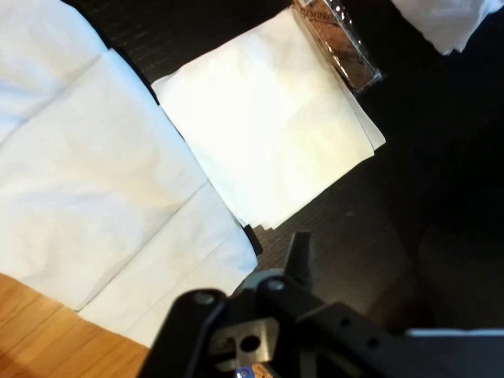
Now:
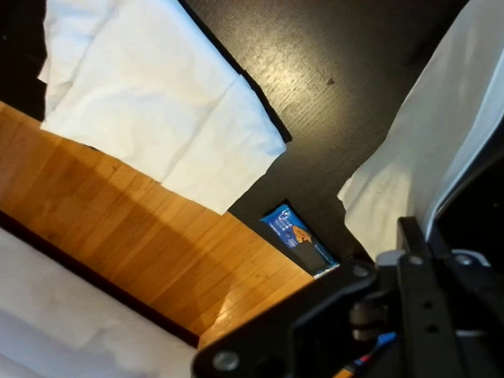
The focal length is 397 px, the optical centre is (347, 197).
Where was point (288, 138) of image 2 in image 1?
[259, 250]
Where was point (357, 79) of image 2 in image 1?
[344, 187]
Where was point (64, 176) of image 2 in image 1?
out of view
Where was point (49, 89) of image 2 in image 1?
out of view
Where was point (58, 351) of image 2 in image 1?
out of view
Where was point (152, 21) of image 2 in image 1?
[114, 109]
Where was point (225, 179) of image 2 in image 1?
hidden
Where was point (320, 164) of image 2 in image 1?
hidden
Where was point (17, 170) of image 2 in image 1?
out of view
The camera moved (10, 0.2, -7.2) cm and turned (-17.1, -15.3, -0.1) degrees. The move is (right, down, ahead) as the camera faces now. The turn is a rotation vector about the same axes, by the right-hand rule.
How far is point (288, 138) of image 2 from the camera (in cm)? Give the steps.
Same point in image 1: (259, 250)
Lens distortion: small
Corrected for the turn = (259, 250) rotated by (17.1, 15.3, 0.1) degrees = (367, 130)
Shift in x = 367 - 288 = 79 px
Pixels from centre = 367 - 347 = 20 px
Depth = (focal length * move right - pixels from centre * move ahead) / shift = (397 * 10 - 20 * (-7.2)) / 79 = (3970 - (-144)) / 79 = 4114 / 79 = 52.1 cm
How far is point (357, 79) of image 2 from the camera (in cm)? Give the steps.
Same point in image 1: (344, 187)
Lens distortion: small
Corrected for the turn = (344, 187) rotated by (17.1, 15.3, 0.1) degrees = (456, 61)
Shift in x = 456 - 357 = 99 px
Pixels from centre = 456 - 347 = 109 px
Depth = (focal length * move right - pixels from centre * move ahead) / shift = (397 * 10 - 109 * (-7.2)) / 99 = (3970 - (-784.8)) / 99 = 4754.8 / 99 = 48.0 cm
